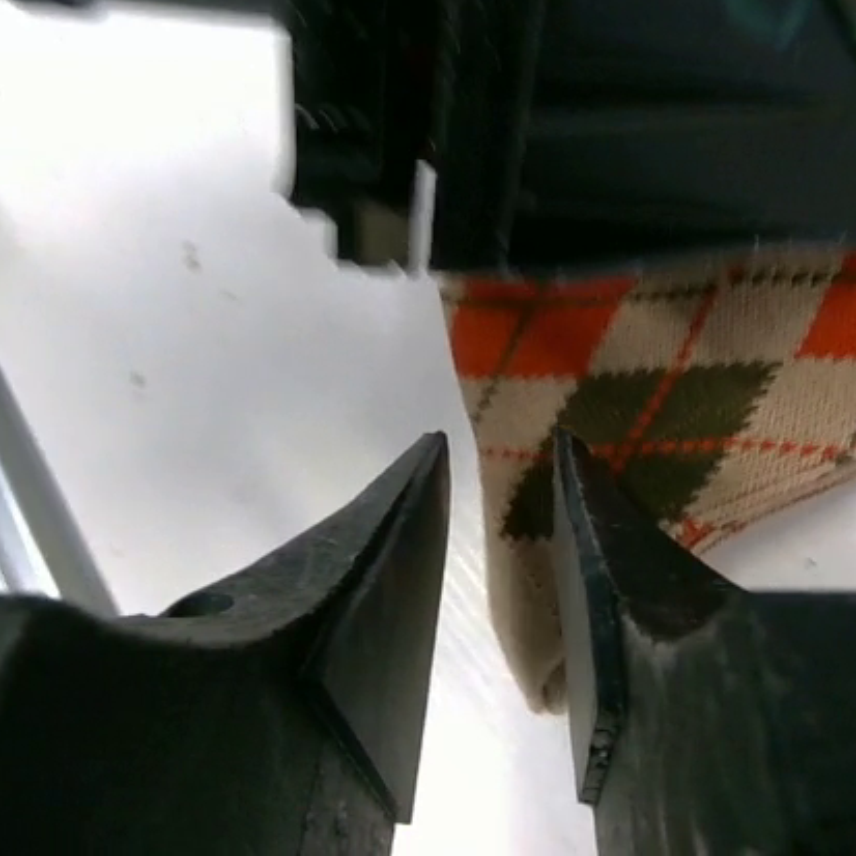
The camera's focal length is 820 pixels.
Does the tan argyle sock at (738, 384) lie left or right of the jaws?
right

